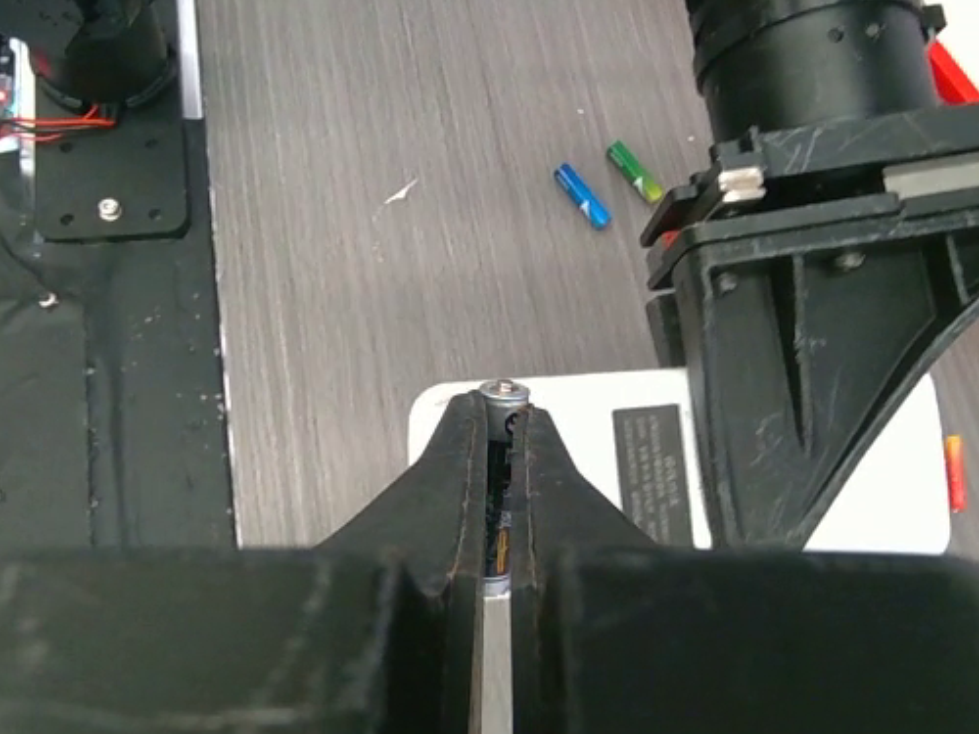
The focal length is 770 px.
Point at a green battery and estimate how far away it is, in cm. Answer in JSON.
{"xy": [623, 159], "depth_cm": 45.2}
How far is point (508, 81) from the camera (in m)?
0.462
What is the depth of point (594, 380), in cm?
19.1
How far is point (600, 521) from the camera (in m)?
0.087
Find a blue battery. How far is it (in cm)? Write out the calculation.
Pixel: (594, 208)
Endpoints: (560, 168), (607, 226)
Size in pixels = sqrt((607 - 560)^2 + (226 - 168)^2) = 75 px
Real size ≈ 4.3 cm
Distance = focal length * real size / size in pixels = 770 * 4.3 / 75 = 44.1 cm
